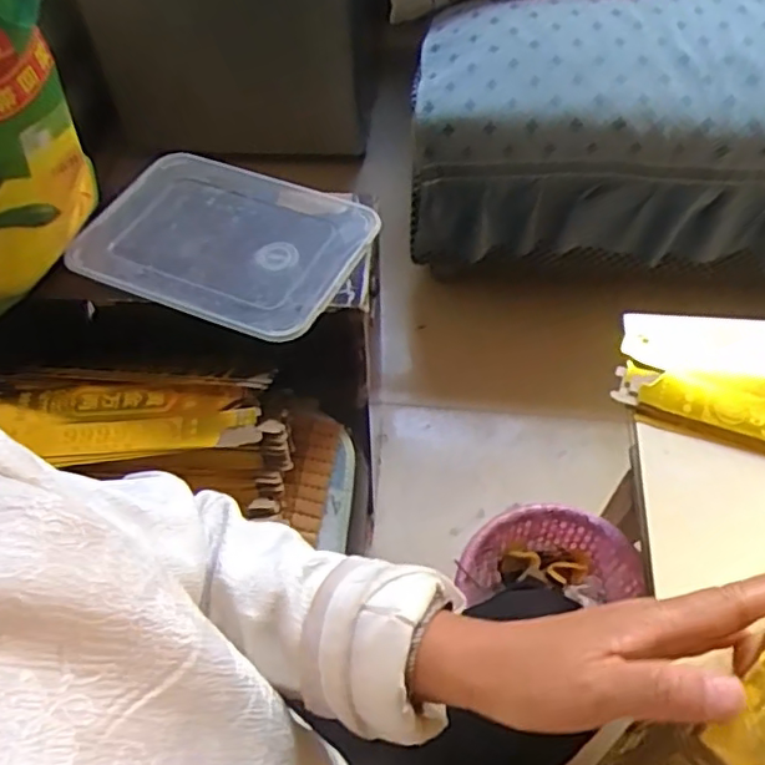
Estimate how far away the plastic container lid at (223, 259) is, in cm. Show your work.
Edge pixels: (64, 263), (380, 220)
Real size ≈ 36.3 cm
Size in the image = sqrt((380 - 64)^2 + (263 - 220)^2) = 319 px
Focal length ≈ 700 px
Depth = focal length * real size / size in the image = 700 * 36.3 / 319 = 79.7 cm
